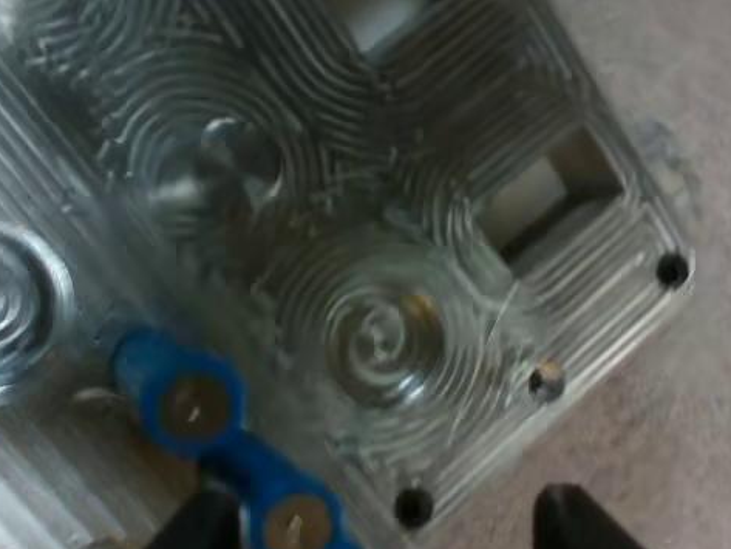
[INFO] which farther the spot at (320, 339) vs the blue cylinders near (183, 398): The spot at (320, 339)
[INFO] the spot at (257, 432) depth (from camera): 215 mm
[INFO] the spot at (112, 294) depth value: 201 mm
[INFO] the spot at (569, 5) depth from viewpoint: 304 mm
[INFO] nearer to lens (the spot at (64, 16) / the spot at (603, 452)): The spot at (64, 16)
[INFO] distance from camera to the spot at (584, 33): 307 mm
